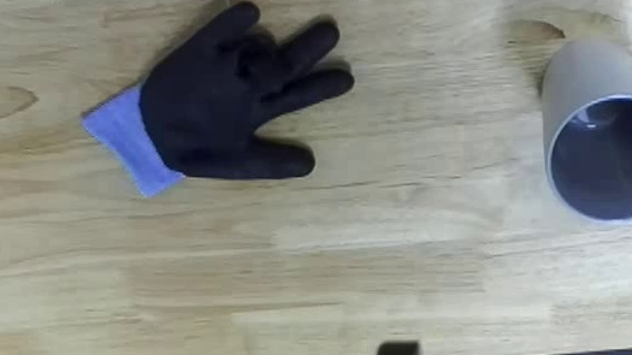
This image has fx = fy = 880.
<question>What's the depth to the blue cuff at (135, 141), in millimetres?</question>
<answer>678 mm</answer>
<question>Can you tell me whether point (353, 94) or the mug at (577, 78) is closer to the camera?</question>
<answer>the mug at (577, 78)</answer>
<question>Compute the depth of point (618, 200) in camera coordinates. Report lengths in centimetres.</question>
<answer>53.1 cm</answer>
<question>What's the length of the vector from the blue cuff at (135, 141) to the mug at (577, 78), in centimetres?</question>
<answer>32.1 cm</answer>
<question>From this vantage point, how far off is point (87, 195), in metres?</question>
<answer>0.712 m</answer>
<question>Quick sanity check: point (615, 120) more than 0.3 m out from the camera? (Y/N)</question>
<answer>Y</answer>
